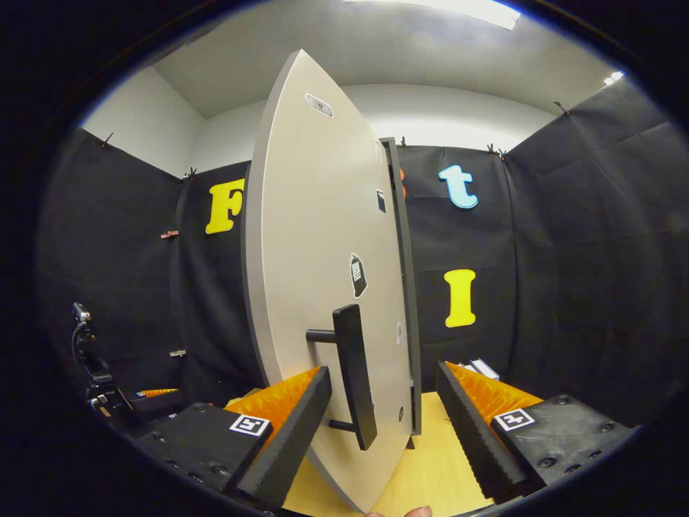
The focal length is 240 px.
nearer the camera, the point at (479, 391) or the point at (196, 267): the point at (479, 391)
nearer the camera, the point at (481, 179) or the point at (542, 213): the point at (542, 213)
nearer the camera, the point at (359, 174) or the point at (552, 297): the point at (359, 174)
